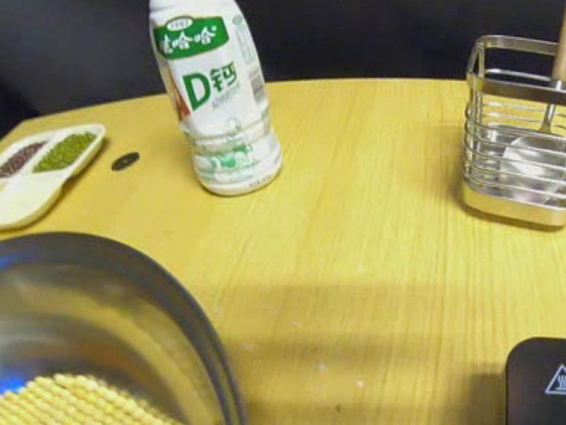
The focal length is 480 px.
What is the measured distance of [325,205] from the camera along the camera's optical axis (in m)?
0.329

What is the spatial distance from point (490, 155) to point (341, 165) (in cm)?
12.9

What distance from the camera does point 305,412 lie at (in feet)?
0.650

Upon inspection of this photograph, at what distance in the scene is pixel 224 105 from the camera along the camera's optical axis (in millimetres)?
308

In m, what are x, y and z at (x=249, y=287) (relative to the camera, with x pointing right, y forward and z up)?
(-0.020, 0.275, -0.050)

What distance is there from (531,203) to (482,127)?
0.061 m

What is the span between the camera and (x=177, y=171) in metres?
0.413

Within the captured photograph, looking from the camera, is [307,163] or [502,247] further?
[307,163]

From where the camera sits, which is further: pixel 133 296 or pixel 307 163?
pixel 307 163

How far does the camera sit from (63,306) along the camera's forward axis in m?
0.204

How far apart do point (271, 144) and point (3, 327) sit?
0.232 meters

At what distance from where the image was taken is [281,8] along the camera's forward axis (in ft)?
1.853

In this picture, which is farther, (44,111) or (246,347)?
(44,111)

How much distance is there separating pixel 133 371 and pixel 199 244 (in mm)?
137

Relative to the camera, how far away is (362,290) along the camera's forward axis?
25.6cm

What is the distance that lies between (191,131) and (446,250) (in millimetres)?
192

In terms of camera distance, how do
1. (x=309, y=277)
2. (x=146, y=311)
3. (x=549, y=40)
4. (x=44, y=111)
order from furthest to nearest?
(x=44, y=111) > (x=549, y=40) > (x=309, y=277) > (x=146, y=311)

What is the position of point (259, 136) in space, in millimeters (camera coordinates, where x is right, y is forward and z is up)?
(-17, 338, 63)

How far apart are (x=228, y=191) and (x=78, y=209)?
149 millimetres

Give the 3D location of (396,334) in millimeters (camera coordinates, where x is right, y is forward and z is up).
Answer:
(58, 226, -69)

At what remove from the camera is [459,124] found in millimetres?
395

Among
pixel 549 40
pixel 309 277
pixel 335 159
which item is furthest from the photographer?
pixel 549 40

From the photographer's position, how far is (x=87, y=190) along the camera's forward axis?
1.398ft
